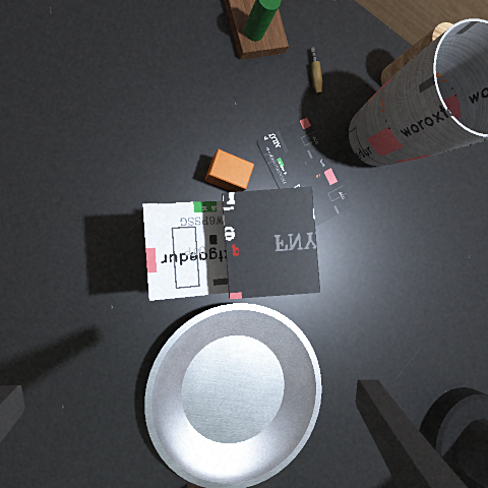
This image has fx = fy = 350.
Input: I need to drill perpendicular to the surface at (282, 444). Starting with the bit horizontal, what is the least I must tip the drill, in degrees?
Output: 60°
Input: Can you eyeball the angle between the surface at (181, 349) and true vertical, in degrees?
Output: 61°
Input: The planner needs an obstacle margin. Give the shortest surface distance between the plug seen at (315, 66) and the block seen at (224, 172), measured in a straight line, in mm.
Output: 92 mm
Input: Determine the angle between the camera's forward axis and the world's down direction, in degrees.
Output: 16°
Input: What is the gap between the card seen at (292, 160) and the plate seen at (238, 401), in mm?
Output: 70 mm
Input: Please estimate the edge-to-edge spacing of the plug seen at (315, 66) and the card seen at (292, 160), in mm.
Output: 21 mm
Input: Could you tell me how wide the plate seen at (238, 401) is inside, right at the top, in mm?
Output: 126 mm
